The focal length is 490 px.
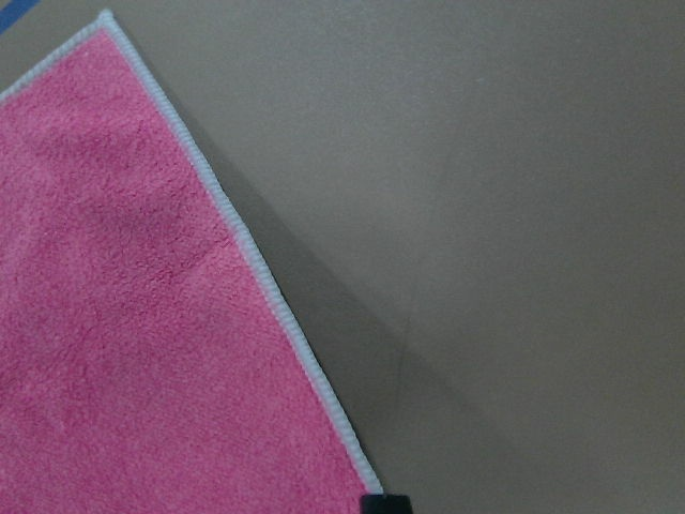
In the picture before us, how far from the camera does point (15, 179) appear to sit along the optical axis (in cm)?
22.3

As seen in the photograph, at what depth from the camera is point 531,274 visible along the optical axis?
0.19 m

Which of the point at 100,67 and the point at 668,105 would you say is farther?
the point at 100,67

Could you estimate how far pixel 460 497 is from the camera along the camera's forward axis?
0.18 meters

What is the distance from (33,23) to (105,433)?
190 mm

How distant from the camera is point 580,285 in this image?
0.18 m

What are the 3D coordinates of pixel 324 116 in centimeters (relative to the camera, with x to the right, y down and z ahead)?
(-0.7, -5.7, 20.4)

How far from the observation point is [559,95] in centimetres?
19.0

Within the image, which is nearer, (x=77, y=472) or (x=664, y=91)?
(x=664, y=91)

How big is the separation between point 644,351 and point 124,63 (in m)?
0.24

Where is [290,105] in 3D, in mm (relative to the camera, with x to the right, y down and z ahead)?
(-22, -63, 206)

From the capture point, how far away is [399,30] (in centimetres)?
20.1

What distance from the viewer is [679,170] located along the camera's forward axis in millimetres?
181

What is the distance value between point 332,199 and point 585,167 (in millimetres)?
98

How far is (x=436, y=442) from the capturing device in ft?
0.62

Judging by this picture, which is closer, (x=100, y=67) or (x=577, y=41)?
(x=577, y=41)

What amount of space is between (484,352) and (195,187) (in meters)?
0.14

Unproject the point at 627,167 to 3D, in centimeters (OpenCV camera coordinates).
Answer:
(10.6, -3.3, 18.4)

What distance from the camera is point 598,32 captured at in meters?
0.19

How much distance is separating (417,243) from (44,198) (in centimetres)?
16.5

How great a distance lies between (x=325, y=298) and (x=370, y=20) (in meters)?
0.12
